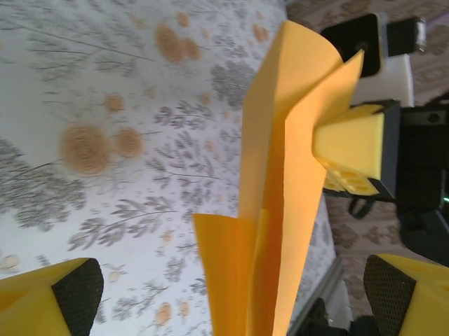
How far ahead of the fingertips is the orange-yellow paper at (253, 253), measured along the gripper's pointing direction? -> 0.7 inches.
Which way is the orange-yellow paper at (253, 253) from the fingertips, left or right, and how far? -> Right: 0.4 inches.
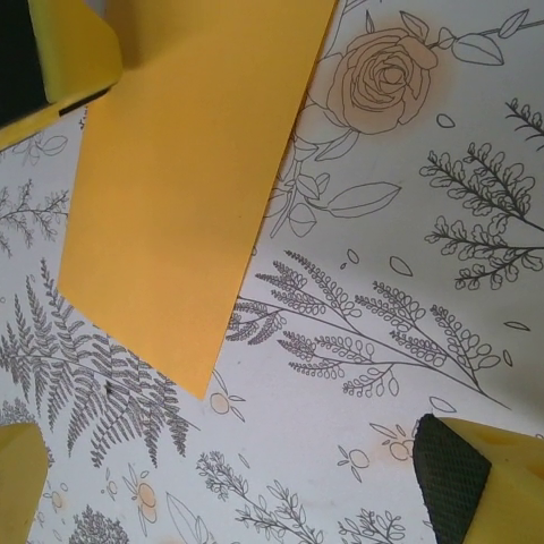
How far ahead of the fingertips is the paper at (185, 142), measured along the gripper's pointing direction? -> 3.5 inches.
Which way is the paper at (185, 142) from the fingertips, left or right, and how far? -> Left: 0.6 inches.
